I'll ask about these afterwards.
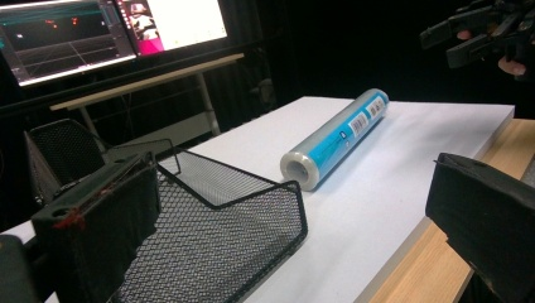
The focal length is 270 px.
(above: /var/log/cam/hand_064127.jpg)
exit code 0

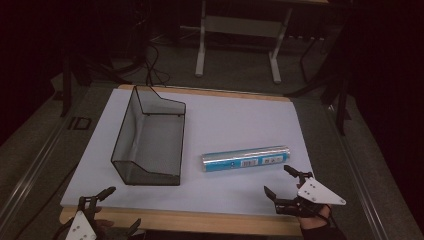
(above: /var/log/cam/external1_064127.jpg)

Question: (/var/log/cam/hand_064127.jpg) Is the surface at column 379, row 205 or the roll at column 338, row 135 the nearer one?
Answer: The surface at column 379, row 205.

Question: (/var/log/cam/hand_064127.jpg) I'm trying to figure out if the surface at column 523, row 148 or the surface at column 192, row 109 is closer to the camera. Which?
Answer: The surface at column 523, row 148.

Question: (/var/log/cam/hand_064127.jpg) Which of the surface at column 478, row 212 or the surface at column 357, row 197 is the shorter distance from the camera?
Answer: The surface at column 478, row 212.

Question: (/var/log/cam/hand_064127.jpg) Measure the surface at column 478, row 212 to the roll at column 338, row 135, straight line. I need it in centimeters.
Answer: ~31.7 centimeters.

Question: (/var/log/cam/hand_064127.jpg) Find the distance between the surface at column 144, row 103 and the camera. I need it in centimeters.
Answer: ~172.9 centimeters.

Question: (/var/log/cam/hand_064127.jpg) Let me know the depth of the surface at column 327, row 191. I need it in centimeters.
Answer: ~34.7 centimeters.

